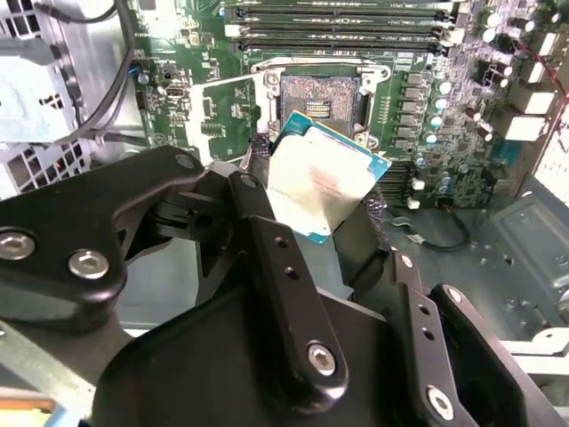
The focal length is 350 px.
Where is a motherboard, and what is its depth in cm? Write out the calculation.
Position in the image: (443, 86)
Opposite edges: (138, 104), (558, 104)
Size in the image = 558 - 138 = 420 px
Real size ≈ 30.6 cm
Depth = focal length * real size / size in the image = 350 * 30.6 / 420 = 25.5 cm
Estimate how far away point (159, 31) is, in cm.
24.9
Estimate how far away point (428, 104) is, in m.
0.272
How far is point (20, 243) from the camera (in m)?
0.058
